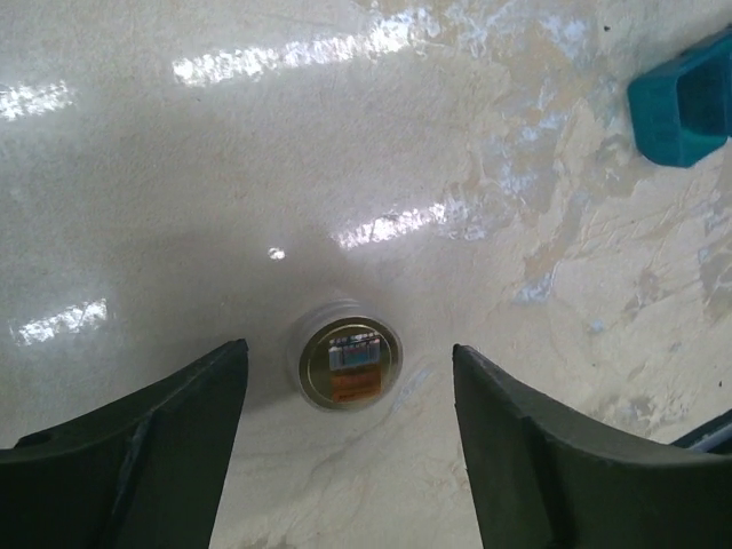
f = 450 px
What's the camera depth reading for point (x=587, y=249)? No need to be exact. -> 201 mm
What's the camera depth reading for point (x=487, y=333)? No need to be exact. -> 194 mm
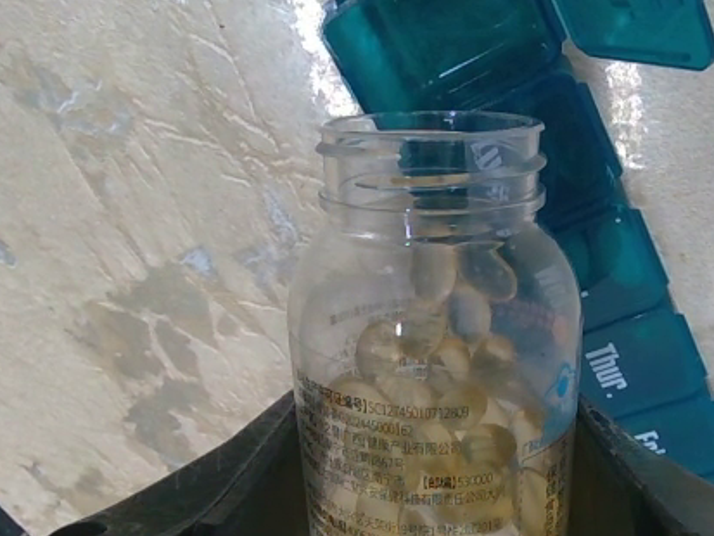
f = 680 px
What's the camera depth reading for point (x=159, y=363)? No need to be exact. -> 208 mm
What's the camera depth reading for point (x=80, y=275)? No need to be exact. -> 195 mm
